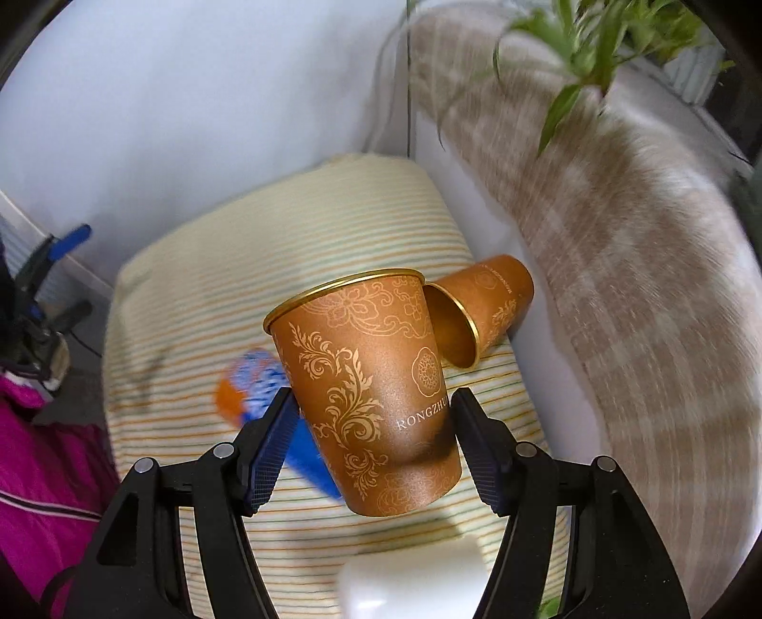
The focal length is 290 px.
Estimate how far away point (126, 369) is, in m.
0.242
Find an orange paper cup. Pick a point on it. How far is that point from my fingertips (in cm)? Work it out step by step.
Where the fingertips would meet: pixel (378, 396), depth ≈ 12.9 cm
Orange paper cup: pixel (355, 344), depth ≈ 9.0 cm
Forward = object depth − fingertip depth = 9.0 − 12.9 = -3.9 cm
Right of the fingertips ≈ -0.7 cm
Down from the fingertips ≈ -2.8 cm
Distance = √(forward² + right² + down²) = √((-3.9)² + (-0.7)² + (-2.8)²) = 4.9 cm
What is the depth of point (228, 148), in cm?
30.3
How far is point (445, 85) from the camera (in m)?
0.210
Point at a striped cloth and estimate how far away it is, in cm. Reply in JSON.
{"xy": [191, 302], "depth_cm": 27.1}
